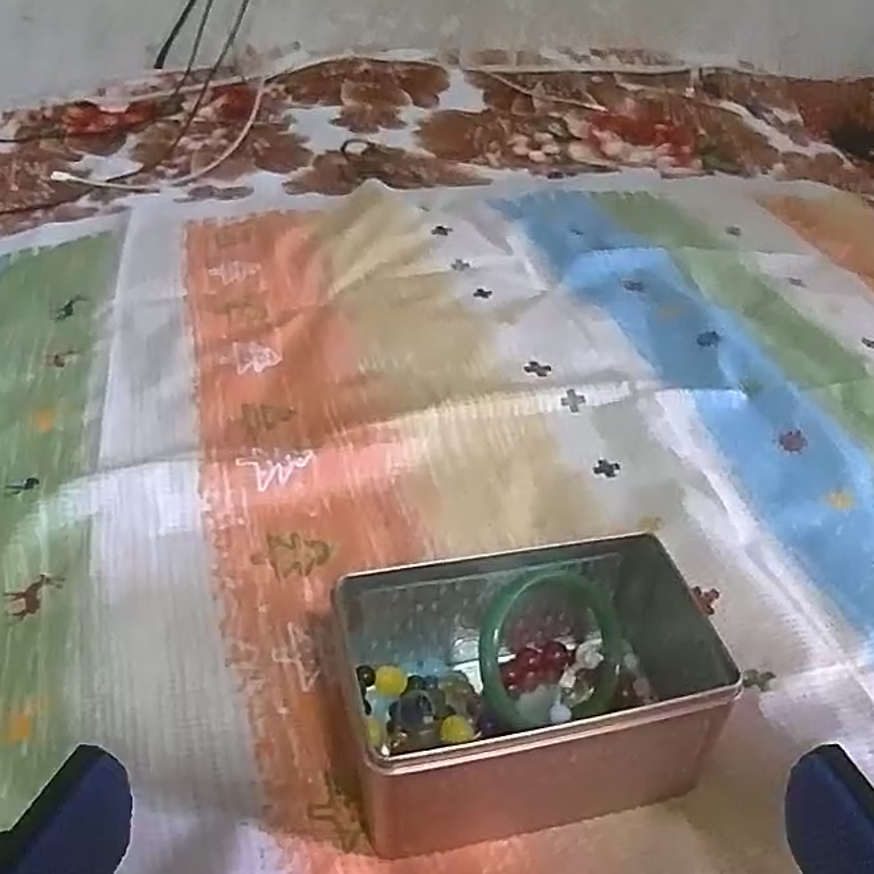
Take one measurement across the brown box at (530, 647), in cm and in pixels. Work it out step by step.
Real size ≈ 11.2 cm
Edge pixels: (510, 553), (567, 821)
Size in pixels = √((567 − 510)² + (821 − 553)²) = 274 px
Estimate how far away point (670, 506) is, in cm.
45.1
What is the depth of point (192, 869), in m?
0.272
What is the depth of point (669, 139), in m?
0.959
